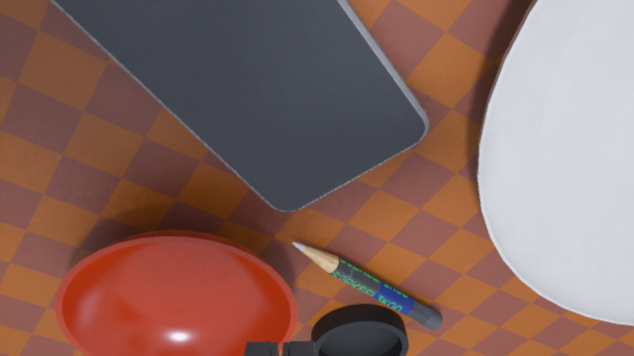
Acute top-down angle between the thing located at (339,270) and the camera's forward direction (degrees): 44
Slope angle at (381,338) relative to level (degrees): 0
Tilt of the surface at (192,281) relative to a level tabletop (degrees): 0
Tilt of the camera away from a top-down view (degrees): 40
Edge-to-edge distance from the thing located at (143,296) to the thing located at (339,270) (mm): 15
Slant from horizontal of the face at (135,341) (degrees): 45
